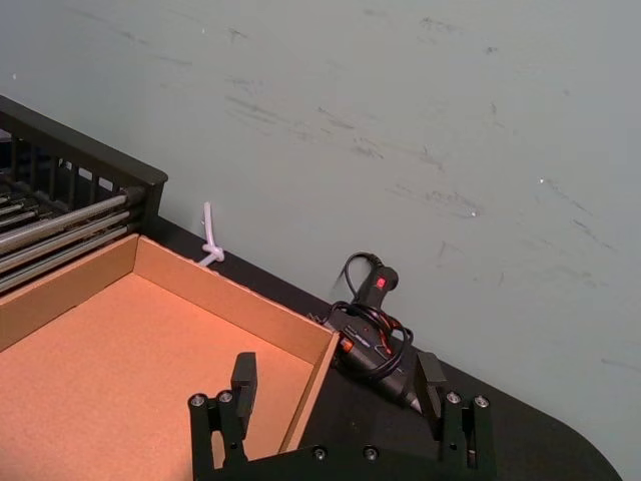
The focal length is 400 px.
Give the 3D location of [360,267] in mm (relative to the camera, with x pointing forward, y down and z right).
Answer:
(419, 22, 39)

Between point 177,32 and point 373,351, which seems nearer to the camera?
point 373,351

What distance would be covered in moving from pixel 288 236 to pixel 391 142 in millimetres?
148

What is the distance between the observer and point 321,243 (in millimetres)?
423

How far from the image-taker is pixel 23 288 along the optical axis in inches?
9.99

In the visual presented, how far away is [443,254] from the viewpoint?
0.39m

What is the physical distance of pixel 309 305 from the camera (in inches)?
16.57

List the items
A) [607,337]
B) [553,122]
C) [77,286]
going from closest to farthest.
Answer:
[77,286] → [553,122] → [607,337]

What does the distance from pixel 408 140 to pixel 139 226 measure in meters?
0.26

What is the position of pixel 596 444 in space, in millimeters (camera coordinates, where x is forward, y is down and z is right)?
(406, 206, 284)

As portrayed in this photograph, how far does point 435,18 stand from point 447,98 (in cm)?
6.5

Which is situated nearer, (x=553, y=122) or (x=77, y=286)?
(x=77, y=286)

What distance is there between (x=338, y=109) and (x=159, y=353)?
262mm

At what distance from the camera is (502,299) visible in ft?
1.26

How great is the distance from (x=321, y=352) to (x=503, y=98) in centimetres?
26.4

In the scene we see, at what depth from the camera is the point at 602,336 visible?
1.209 feet

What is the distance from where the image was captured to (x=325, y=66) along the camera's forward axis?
36.4cm

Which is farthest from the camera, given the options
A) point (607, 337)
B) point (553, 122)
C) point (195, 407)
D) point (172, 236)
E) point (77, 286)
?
point (172, 236)

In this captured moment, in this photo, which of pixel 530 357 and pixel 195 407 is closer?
pixel 195 407

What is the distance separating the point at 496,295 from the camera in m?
0.39

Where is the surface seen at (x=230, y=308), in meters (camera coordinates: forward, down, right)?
(0.347, 0.054, -0.081)

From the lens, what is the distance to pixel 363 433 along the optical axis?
0.30 metres

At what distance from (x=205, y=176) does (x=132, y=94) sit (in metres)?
0.12
